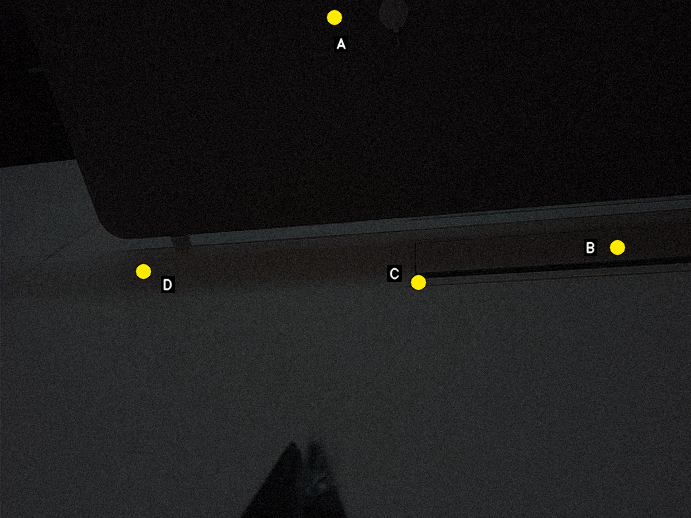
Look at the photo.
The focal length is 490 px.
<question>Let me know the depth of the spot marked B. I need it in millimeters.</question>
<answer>~521 mm.</answer>
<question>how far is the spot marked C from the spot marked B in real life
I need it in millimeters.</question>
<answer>~214 mm.</answer>
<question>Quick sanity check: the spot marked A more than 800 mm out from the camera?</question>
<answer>No.</answer>
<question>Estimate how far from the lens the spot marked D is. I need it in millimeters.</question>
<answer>~617 mm.</answer>
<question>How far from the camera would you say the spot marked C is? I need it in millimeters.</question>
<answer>~509 mm.</answer>
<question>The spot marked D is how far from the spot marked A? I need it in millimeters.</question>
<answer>~376 mm.</answer>
